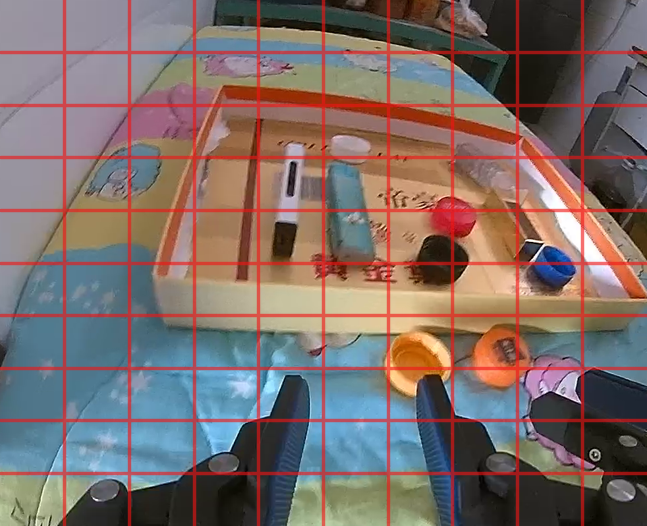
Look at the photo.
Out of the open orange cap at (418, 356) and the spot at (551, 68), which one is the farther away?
the spot at (551, 68)

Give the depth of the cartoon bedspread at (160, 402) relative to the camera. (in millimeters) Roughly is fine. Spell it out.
one hundred fifty-two millimetres

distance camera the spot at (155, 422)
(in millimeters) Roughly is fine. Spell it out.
one hundred forty-five millimetres

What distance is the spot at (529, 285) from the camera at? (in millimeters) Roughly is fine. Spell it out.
two hundred forty-four millimetres

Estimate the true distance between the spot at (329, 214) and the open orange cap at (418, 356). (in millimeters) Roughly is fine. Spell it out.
one hundred five millimetres

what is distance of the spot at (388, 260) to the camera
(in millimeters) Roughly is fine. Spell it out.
two hundred thirty-six millimetres

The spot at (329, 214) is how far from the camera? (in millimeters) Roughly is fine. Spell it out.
two hundred forty-seven millimetres

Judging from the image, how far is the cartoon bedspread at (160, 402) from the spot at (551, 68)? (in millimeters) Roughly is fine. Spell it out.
two thousand four hundred sixty-three millimetres

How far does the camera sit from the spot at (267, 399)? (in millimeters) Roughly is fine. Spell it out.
one hundred sixty-two millimetres

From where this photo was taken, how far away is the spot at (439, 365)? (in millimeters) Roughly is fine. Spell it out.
one hundred eighty-two millimetres

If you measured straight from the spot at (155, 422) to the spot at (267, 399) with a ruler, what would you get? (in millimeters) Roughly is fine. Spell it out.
forty-nine millimetres

